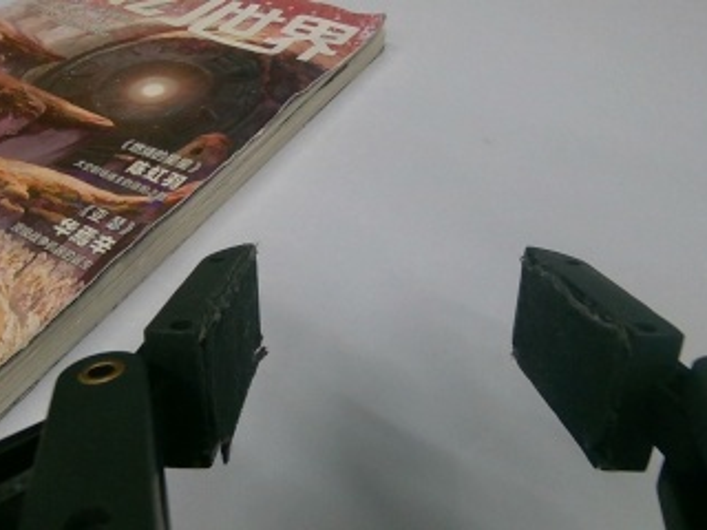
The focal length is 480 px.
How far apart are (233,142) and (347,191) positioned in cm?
4.6

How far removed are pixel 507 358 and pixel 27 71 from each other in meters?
0.233

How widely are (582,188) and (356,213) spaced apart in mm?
92

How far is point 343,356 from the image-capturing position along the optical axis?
141 mm

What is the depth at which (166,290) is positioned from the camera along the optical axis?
0.152 m

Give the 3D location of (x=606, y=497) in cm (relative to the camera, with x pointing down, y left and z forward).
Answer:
(5.9, -6.3, 12.0)

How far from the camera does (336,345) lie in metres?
0.143

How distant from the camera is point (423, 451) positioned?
4.91 inches

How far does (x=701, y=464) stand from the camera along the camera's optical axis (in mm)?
62

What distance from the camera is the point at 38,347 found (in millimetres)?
129

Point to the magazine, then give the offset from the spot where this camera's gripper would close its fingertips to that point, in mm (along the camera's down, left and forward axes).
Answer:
[100, 142], offset (-54, 105, 70)

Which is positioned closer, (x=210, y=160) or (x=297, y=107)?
(x=210, y=160)

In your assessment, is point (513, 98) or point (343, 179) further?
point (513, 98)

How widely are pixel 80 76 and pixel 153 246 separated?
113 mm

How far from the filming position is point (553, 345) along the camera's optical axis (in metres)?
0.089

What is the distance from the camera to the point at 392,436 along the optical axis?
0.127 m

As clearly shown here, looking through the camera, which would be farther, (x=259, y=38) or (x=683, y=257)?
(x=259, y=38)

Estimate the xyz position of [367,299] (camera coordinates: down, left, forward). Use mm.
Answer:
(11, -5, 153)
